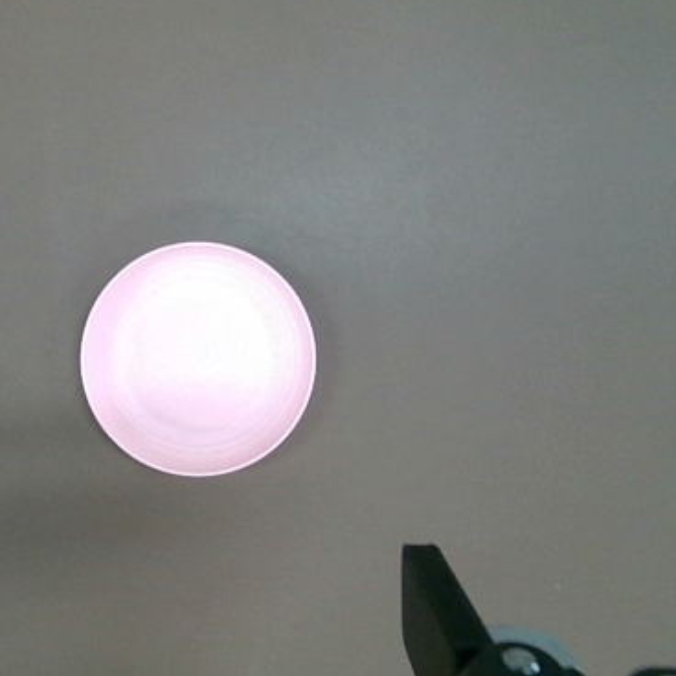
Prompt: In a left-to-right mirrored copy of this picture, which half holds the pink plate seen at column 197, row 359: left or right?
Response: Right

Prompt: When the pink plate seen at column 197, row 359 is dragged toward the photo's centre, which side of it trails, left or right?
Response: Left

